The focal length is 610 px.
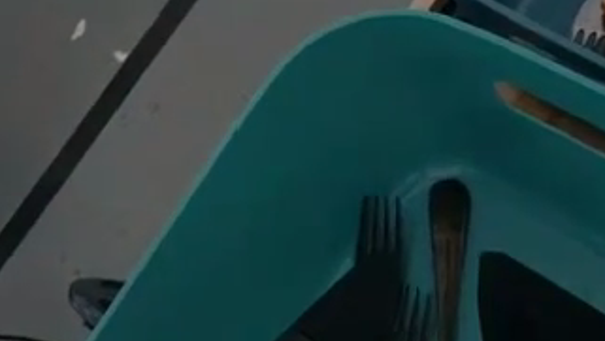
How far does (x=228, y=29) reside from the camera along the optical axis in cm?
149.3

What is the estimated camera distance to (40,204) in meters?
1.58

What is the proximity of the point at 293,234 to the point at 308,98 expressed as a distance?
67 mm

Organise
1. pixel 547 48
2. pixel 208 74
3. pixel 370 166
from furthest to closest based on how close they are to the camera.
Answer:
1. pixel 208 74
2. pixel 370 166
3. pixel 547 48

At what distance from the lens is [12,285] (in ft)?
5.06

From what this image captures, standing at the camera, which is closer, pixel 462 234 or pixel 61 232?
pixel 462 234

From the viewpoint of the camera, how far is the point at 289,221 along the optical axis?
26.5 centimetres

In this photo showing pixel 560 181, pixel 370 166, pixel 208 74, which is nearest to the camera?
pixel 560 181

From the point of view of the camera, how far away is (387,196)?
30.6 centimetres

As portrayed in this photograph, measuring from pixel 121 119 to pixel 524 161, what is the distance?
1396 mm

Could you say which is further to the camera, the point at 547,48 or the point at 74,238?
the point at 74,238

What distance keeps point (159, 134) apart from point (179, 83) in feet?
0.43

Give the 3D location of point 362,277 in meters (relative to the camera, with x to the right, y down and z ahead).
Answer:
(0.009, 0.016, 0.091)

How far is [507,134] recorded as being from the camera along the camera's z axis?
9.71 inches

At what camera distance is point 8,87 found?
1.73 metres

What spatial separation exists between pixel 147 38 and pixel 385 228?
4.580 ft

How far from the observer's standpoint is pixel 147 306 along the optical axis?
22.5cm

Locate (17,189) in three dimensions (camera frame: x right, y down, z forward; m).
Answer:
(-0.692, 0.048, 1.617)

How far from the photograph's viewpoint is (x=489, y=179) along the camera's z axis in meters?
0.29

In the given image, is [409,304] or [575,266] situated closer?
[575,266]

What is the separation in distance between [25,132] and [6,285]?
384mm

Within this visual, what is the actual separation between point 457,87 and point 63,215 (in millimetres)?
1447

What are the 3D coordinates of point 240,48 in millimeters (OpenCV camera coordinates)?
(-139, -285, 1464)
